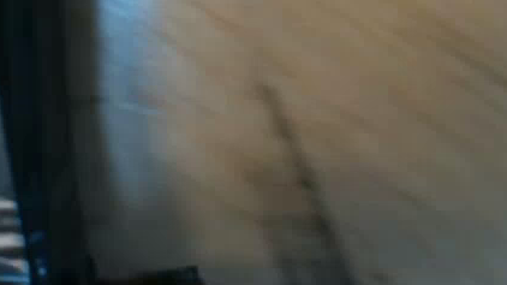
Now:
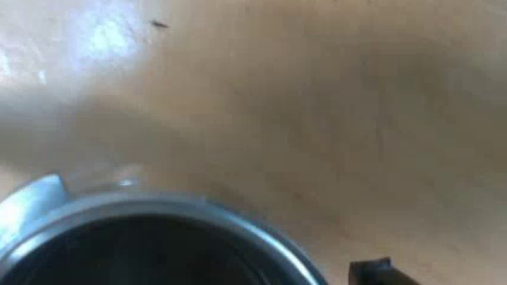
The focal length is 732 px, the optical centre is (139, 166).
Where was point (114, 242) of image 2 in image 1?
moved
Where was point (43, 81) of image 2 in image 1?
out of view
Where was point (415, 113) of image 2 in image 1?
out of view
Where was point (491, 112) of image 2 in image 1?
out of view
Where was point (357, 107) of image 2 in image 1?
out of view
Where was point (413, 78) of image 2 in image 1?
out of view
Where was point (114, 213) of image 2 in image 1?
moved
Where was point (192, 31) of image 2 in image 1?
out of view
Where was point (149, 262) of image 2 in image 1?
out of view
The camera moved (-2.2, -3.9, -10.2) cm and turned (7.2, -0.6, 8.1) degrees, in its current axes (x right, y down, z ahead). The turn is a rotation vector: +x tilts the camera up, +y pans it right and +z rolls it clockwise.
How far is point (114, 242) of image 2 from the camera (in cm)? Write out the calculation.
In image 1: it moved, so can't triangulate
Estimated depth ≈ 11.6 cm
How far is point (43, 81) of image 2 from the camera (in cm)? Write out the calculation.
In image 1: out of view, so can't triangulate
Estimated depth ≈ 19.3 cm
